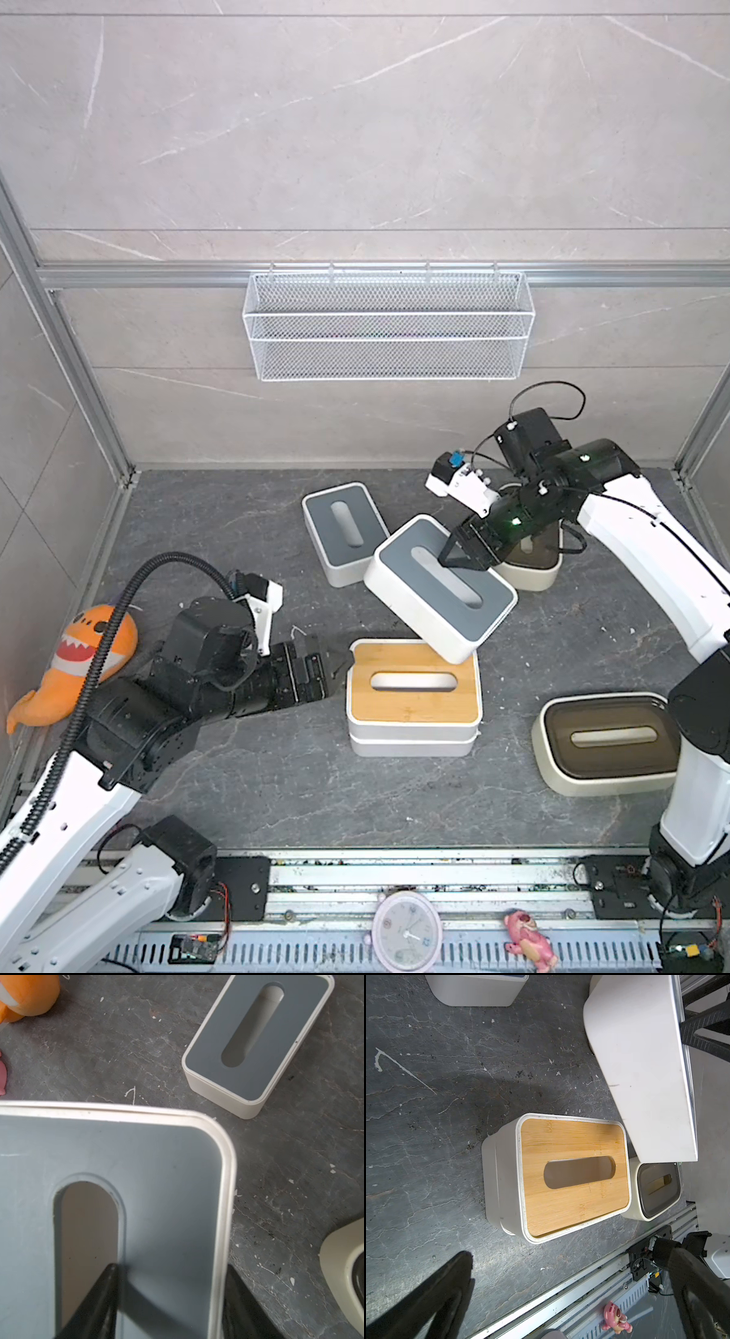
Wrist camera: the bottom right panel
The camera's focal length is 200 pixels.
**gap between jaw tips and the tilted grey-lidded box near 638,1070? Answer in cm. Just the number.**
14.3

